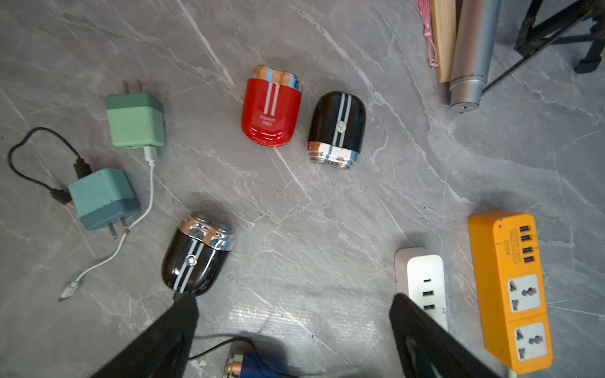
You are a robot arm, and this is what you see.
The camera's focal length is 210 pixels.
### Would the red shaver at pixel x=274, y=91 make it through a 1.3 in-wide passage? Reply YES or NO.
NO.

